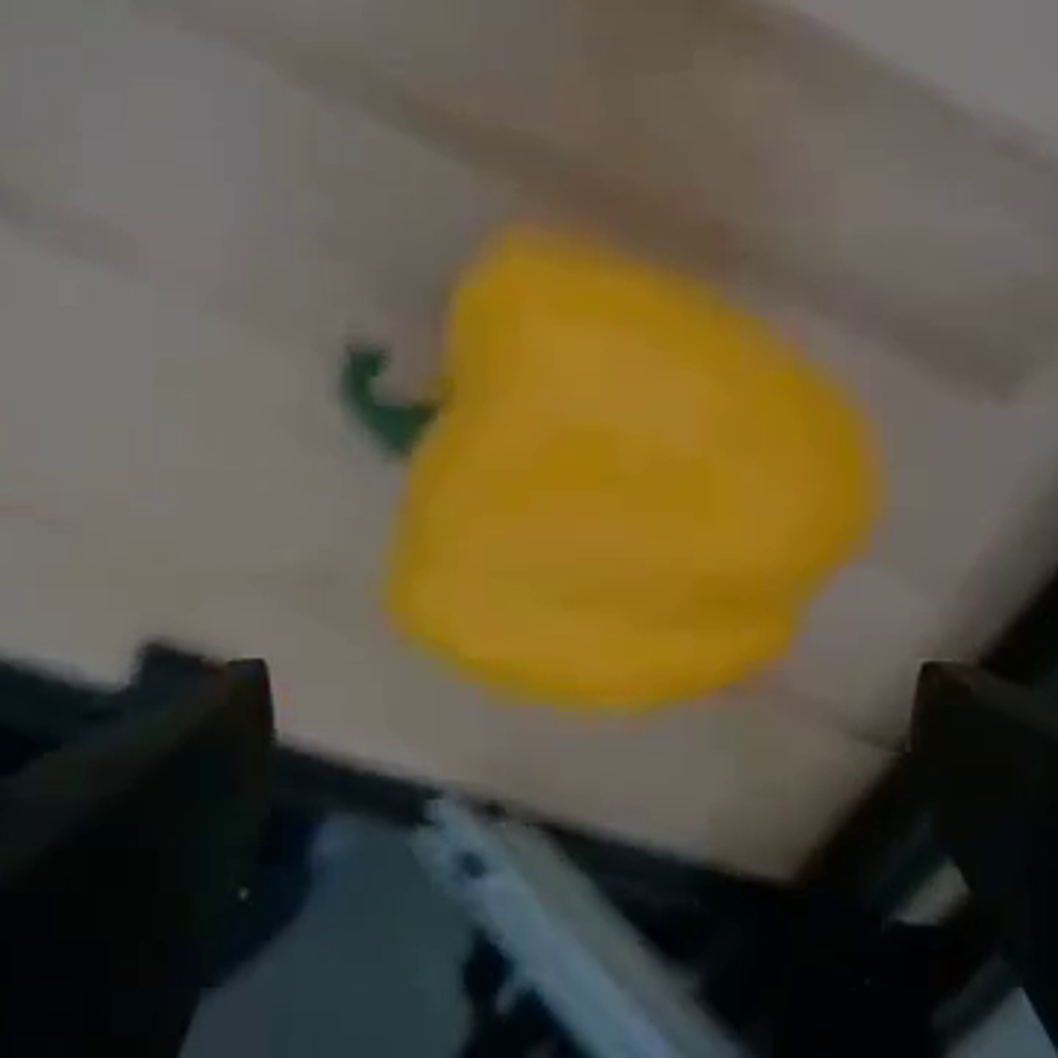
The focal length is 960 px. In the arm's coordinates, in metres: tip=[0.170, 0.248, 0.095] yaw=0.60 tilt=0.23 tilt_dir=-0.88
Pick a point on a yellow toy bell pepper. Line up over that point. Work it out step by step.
Yellow toy bell pepper: pixel (624, 477)
Spot straight below the gripper: (576, 469)
Error right in the image ≈ 0.008 m
Error up in the image ≈ -0.001 m
Image right, in the arm's axes = (cos(yaw), sin(yaw)) = (cos(0.60), sin(0.60)) = (0.825, 0.565)
Image up, in the arm's axes = (-sin(yaw), cos(yaw)) = (-0.565, 0.825)
Move = error right * image right + error up * image up = 0.008 * (0.825, 0.565) + (-0.001) * (-0.565, 0.825) = (0.007, 0.004) m
Target = tip + move = (0.170, 0.248) + (0.007, 0.004) = (0.177, 0.252) m
Length of the move = sqrt(0.007^2 + 0.004^2) = 0.008 m
Lined up to begin with (within 0.02 m)? 0.008 < 0.02, so yes
